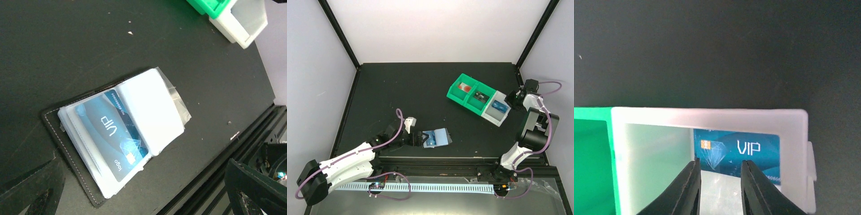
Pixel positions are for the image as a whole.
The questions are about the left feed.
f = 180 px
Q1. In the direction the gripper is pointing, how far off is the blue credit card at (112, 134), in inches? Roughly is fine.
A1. about 3 inches

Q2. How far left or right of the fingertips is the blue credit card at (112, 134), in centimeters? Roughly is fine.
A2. 3 centimeters left

